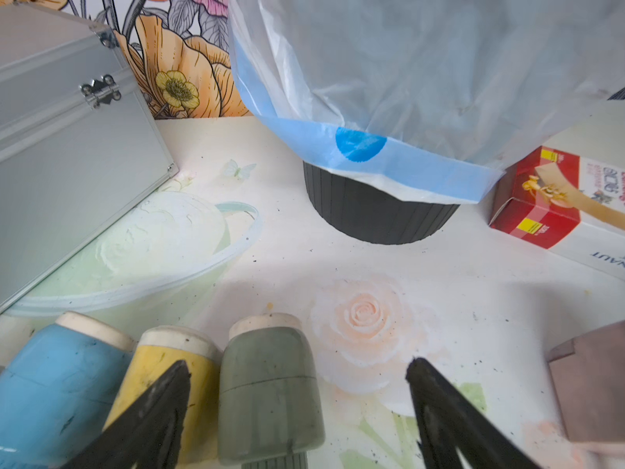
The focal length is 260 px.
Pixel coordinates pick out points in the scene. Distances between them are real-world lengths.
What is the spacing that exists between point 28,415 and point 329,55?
0.239 metres

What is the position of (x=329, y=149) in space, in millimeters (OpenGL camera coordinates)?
(11, 52, -172)

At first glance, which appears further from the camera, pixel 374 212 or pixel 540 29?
pixel 374 212

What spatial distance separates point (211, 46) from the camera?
363 millimetres

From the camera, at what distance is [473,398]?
0.211 meters

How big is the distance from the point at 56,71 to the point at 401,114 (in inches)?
10.83

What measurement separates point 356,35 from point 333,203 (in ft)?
0.505

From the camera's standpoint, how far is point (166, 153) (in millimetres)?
325

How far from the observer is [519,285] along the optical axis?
265mm

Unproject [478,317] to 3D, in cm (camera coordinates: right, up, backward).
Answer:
(14.9, -7.0, -24.6)

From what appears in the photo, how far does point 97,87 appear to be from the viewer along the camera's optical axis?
23.4 centimetres

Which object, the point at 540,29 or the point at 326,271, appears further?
the point at 326,271

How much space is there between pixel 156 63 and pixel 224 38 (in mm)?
110

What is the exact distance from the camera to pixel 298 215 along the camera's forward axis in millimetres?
313

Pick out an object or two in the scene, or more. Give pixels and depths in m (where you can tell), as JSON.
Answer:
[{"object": "yellow sharpener", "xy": [164, 363]}, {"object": "table", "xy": [292, 251], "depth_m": 0.285}, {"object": "grey-green sharpener", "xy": [268, 385], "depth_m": 0.136}, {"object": "blue sharpener", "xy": [50, 389], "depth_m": 0.137}, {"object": "shavings", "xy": [475, 315], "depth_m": 0.248}]

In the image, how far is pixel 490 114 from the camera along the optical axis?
15.2 centimetres

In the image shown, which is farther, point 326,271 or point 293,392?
point 326,271

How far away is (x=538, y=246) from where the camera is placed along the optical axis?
29.0cm
